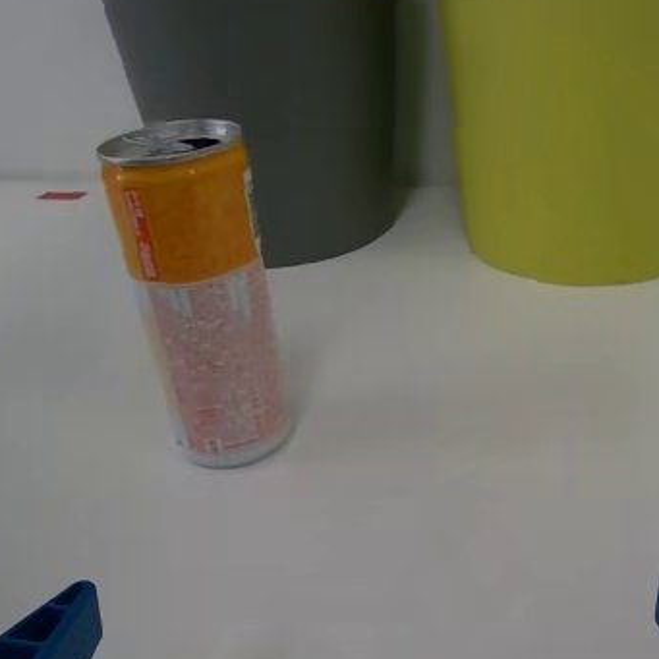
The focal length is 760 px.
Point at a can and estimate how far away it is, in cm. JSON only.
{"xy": [207, 300], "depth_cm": 27.6}
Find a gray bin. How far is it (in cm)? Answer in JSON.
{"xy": [248, 49], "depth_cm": 41.9}
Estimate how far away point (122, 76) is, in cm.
64.4
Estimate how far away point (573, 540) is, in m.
0.27
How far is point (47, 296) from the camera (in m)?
0.49
